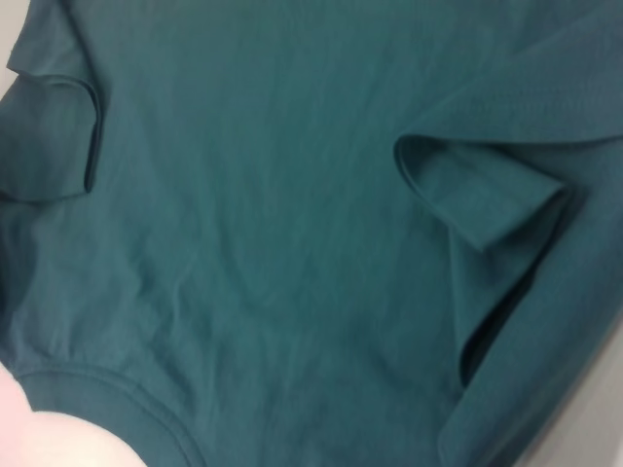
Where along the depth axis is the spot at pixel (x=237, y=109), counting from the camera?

326 mm.

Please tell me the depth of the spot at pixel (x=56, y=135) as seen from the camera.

418 mm.

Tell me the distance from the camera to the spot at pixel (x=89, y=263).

362 mm.

